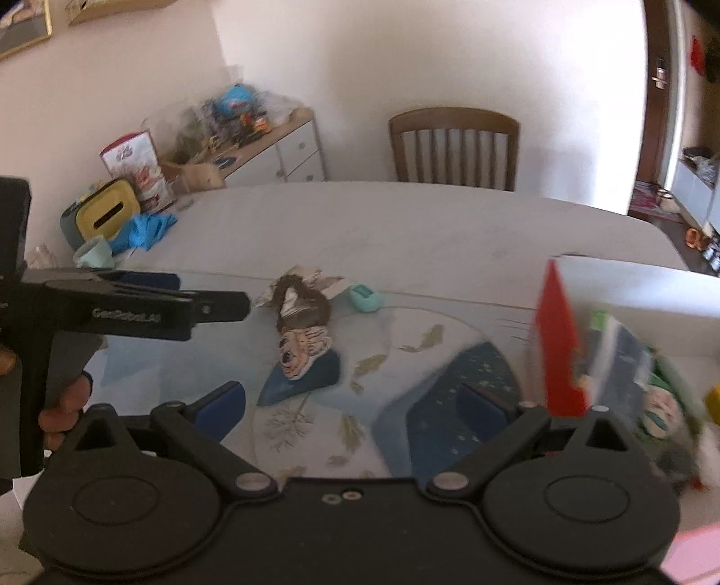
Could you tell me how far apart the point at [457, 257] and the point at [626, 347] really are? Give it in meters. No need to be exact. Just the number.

0.25

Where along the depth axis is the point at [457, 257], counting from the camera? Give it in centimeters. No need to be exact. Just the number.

41

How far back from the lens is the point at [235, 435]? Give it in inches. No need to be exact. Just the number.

11

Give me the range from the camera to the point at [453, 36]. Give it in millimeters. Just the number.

790

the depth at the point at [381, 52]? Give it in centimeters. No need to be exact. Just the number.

91

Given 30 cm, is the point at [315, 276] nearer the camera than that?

no

